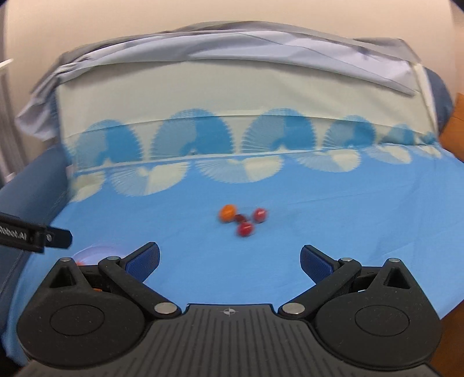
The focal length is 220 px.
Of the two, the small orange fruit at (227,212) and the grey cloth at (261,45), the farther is the grey cloth.
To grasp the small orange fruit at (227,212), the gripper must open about 3.9 cm.
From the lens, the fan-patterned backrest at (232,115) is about 67.4 cm away.
